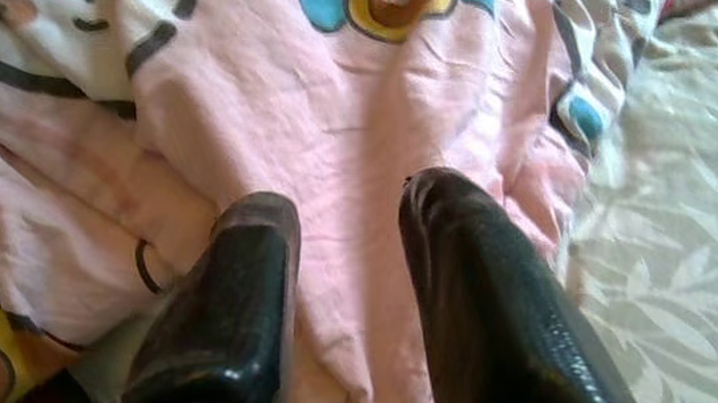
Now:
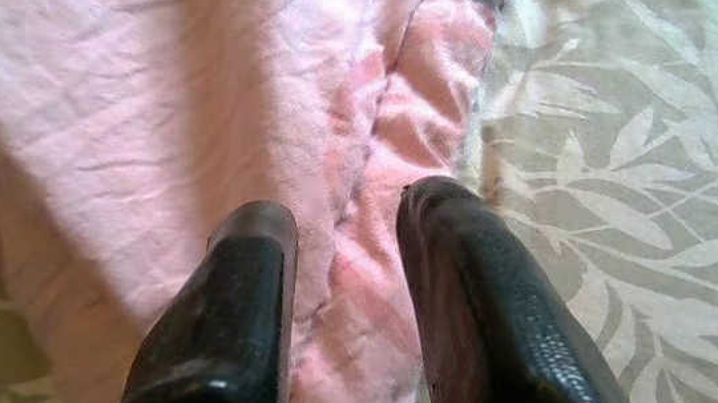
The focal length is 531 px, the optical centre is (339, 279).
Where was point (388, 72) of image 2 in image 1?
[505, 195]
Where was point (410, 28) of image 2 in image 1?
[524, 166]
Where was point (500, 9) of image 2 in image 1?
[592, 157]
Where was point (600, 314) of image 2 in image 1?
[655, 400]
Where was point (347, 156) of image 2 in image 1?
hidden
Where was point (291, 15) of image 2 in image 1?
[449, 153]
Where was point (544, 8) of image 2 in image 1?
[626, 159]
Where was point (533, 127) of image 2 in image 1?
[611, 249]
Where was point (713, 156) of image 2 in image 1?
out of view
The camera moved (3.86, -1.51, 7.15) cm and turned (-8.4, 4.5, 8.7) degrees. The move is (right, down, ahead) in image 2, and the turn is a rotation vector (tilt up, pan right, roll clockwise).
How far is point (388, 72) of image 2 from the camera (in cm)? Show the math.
Match in image 1: (505, 195)
Lens distortion: small
Without the rotation = (505, 195) rotated by (8.4, -4.5, -8.7) degrees = (445, 94)
Disparity in x = 445 - 388 = 57 px
Pixels from centre = 445 - 339 = 106 px
Depth = (focal length · move right - pixels from centre · move ahead) / disparity = (531 · 3.86 - 106 · 7.15) / 57 = (2049.66 - 757.9) / 57 = 1291.76 / 57 = 22.7 cm
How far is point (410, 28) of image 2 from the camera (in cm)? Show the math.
Match in image 1: (524, 166)
Lens distortion: small
Without the rotation = (524, 166) rotated by (8.4, -4.5, -8.7) degrees = (460, 61)
Disparity in x = 460 - 410 = 50 px
Pixels from centre = 460 - 339 = 121 px
Depth = (focal length · move right - pixels from centre · move ahead) / disparity = (531 · 3.86 - 121 · 7.15) / 50 = (2049.66 - 865.15) / 50 = 1184.51 / 50 = 23.7 cm
